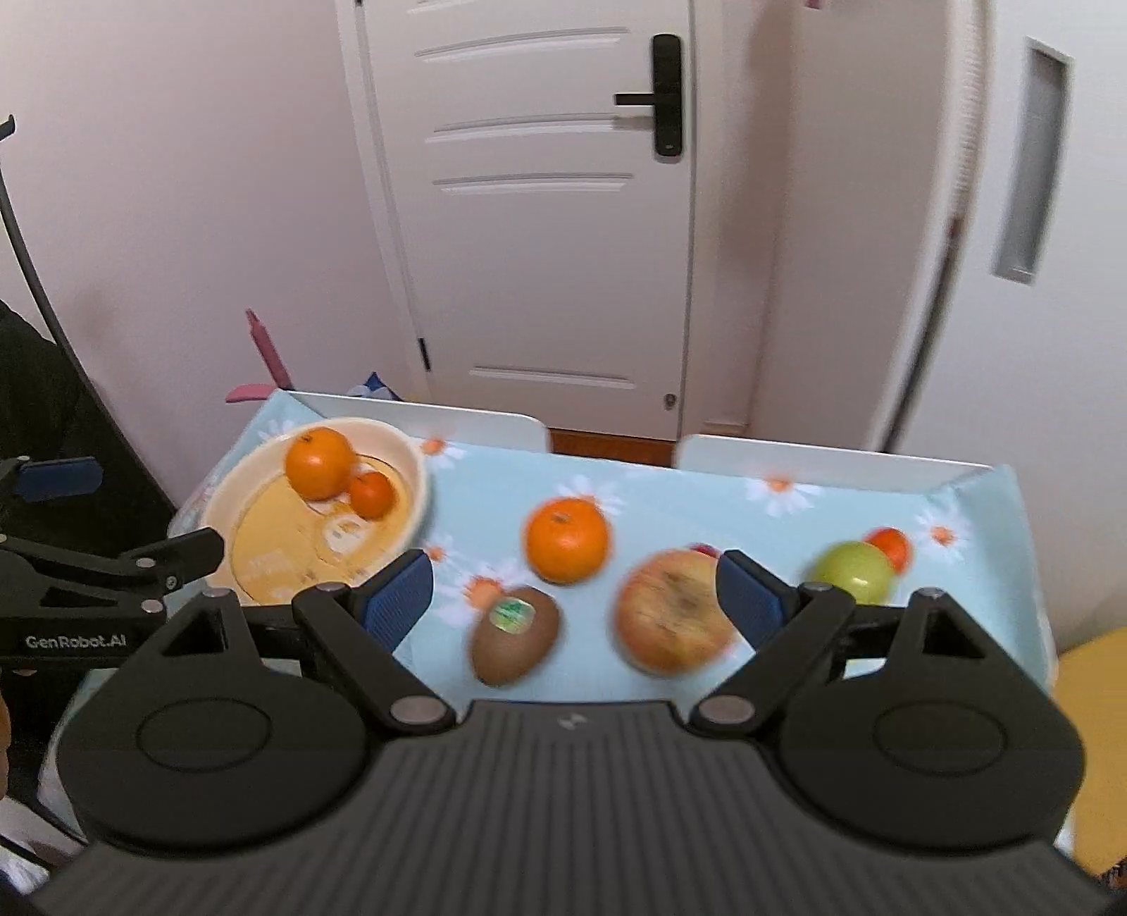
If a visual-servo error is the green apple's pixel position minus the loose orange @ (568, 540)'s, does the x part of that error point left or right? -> right
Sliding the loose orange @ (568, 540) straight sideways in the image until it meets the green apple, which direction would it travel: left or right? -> right
